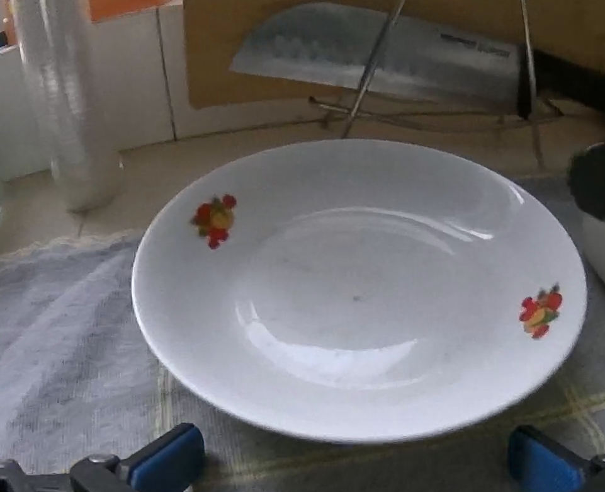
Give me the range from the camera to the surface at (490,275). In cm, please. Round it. 20 cm
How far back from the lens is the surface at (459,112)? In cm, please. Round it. 33 cm
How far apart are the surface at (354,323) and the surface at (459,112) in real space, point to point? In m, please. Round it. 0.22 m
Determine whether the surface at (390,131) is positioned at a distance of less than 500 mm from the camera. Yes
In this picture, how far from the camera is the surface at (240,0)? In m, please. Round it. 0.24 m
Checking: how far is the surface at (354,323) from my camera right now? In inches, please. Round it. 7 in
